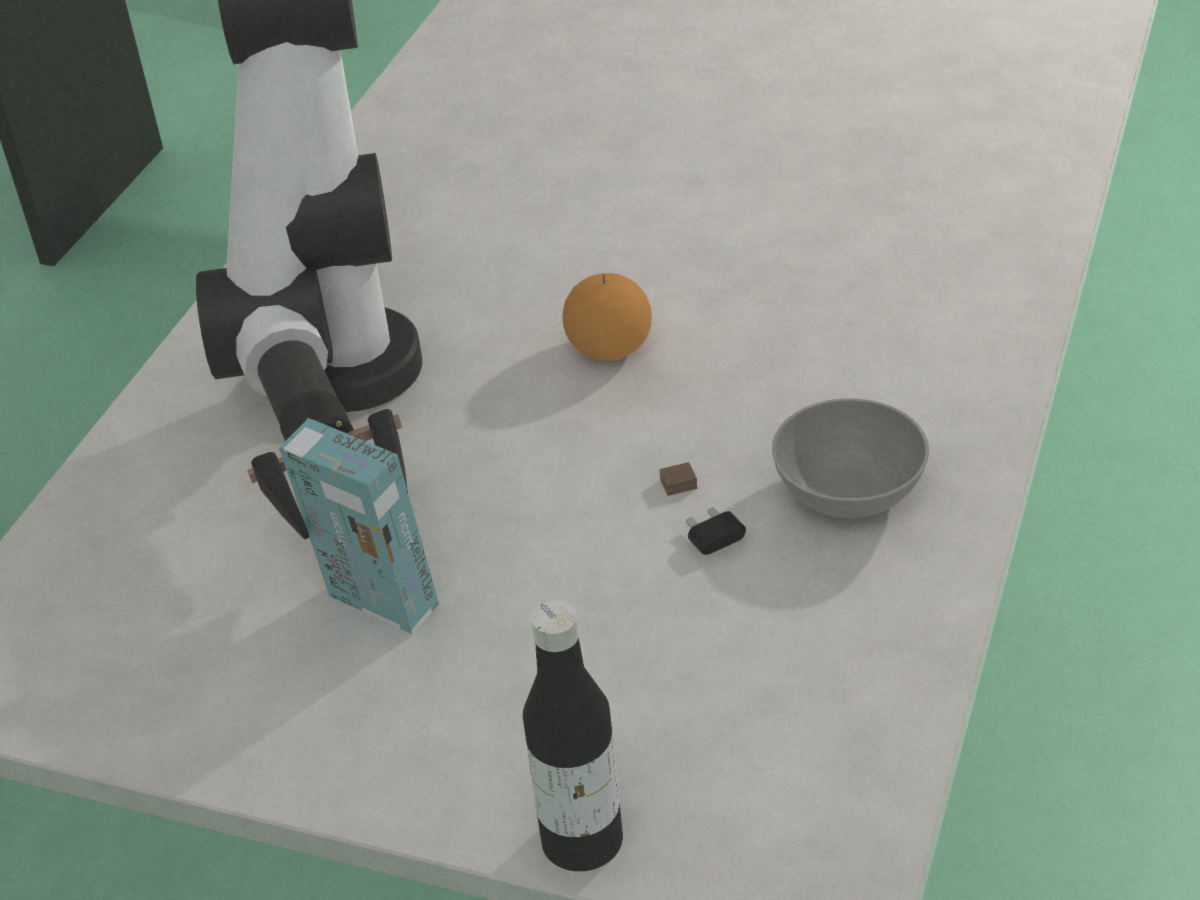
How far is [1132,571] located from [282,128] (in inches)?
61.50

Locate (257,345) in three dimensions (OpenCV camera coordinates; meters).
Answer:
(-0.296, -0.090, 1.663)

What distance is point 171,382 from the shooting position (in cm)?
184.8

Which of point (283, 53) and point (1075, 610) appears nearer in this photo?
point (283, 53)

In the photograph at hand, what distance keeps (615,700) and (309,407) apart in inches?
14.11

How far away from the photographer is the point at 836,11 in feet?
7.555

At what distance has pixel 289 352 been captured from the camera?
165.7cm

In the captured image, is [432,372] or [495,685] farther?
[432,372]

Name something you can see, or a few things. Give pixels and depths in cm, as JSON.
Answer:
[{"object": "box", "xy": [360, 524], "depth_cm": 149.2}, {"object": "block", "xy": [678, 478], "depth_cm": 167.1}]

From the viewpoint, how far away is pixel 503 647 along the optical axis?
1551 millimetres

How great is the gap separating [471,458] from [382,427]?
15.9 centimetres

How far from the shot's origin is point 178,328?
1913mm

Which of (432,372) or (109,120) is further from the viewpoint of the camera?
(109,120)

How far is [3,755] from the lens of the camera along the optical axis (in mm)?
1503

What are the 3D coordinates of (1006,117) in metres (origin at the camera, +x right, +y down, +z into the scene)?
(0.444, -0.363, 2.097)

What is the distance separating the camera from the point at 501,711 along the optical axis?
1.500 metres

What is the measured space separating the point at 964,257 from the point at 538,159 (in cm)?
48.8

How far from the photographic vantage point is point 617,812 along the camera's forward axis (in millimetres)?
1367
